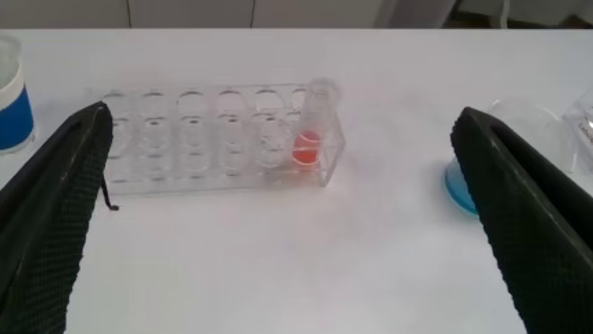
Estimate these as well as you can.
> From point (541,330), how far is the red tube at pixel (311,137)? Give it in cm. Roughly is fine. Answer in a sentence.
Measured in 3D, the distance from point (541,330) to the red tube at pixel (311,137) is 34 cm.
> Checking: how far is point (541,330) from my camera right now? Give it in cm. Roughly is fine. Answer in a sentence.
Relative to the camera, point (541,330) sits at a depth of 9 cm.
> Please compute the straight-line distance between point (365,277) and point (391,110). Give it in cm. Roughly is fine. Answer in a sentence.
The 3D distance between point (365,277) and point (391,110) comes to 21 cm.
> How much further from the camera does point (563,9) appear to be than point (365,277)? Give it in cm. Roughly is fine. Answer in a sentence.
Point (563,9) is farther from the camera than point (365,277) by 140 cm.
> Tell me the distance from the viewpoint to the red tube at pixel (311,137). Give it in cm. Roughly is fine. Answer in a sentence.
The camera is separated from the red tube at pixel (311,137) by 42 cm.
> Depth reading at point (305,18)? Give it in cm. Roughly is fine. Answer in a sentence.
The distance between the camera and point (305,18) comes out to 134 cm.
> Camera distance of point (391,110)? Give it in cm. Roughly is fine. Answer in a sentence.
In this image, the depth of point (391,110) is roughly 55 cm.
